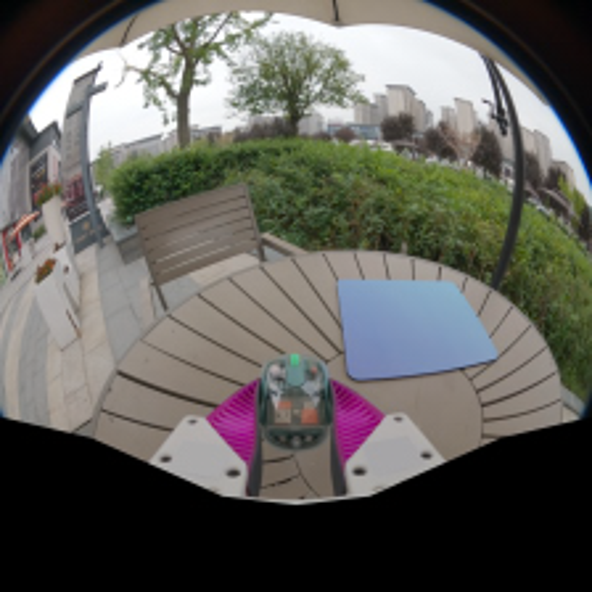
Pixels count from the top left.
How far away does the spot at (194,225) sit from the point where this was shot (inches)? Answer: It's about 31.5 inches away.
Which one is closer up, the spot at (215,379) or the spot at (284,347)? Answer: Going with the spot at (215,379).
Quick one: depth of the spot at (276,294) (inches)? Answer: I'd estimate 16.0 inches.
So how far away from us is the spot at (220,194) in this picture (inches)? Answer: 32.8 inches, roughly.
